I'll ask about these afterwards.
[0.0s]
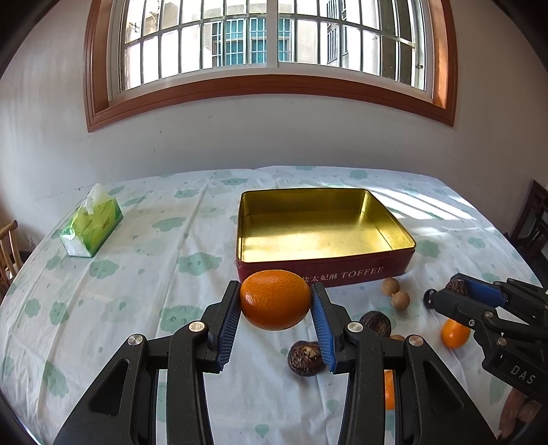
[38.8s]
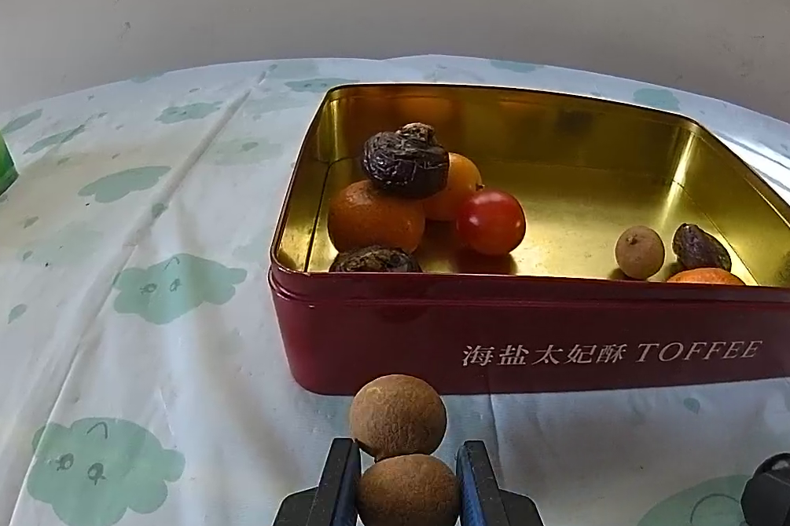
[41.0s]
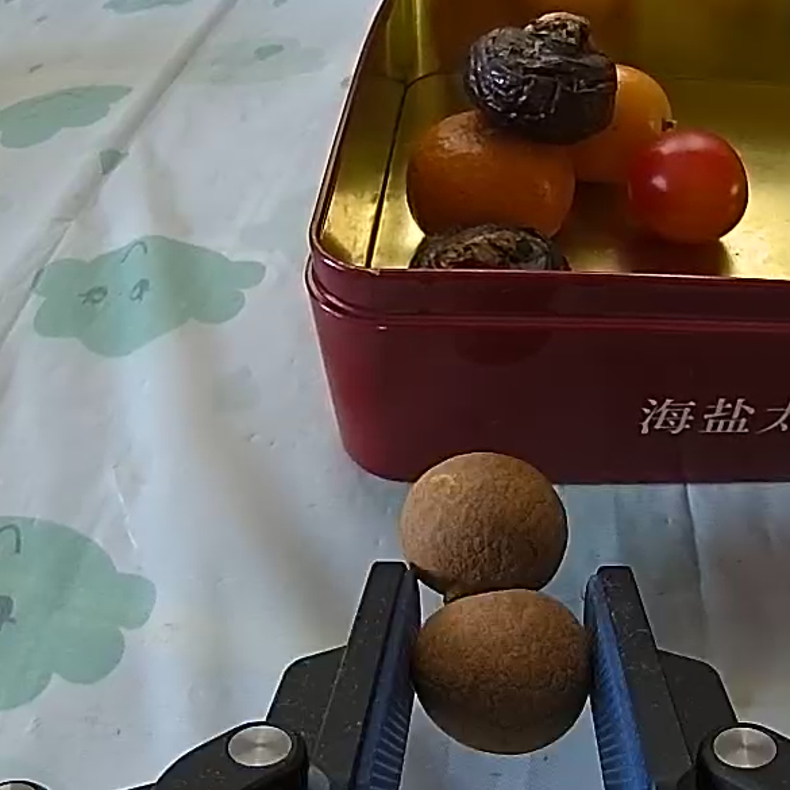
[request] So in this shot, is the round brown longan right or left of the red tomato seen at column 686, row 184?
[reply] Left
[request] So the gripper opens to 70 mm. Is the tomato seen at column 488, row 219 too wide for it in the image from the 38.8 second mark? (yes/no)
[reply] No
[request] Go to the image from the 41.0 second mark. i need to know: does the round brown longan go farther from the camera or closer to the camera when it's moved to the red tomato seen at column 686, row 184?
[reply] Farther
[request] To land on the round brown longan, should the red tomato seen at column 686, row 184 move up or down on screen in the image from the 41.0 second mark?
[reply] Down
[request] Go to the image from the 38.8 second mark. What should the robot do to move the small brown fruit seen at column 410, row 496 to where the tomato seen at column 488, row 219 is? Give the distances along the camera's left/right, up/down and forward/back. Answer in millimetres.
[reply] Right 35 mm, up 84 mm and forward 101 mm
